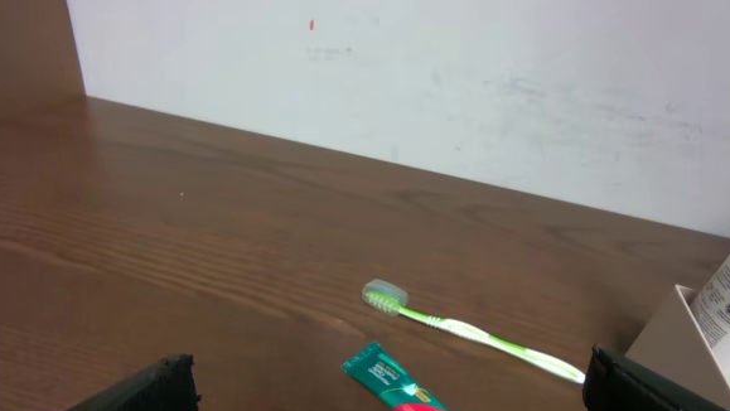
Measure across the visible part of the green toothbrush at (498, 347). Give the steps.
Actual size ≈ 18.8 cm
Edges: (363, 287), (576, 383)
Size in pixels = √((576 - 363)² + (383 - 287)²) = 234 px
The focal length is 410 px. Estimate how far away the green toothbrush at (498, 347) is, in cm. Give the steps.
Distance from the camera = focal length × actual size / size in pixels = 410 × 18.8 / 234 = 32.9 cm
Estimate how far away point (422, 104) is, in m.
0.576
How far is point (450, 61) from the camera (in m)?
0.542
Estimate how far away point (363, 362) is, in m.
0.294
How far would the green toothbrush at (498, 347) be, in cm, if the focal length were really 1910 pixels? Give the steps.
Distance from the camera = focal length × actual size / size in pixels = 1910 × 18.8 / 234 = 153.5 cm
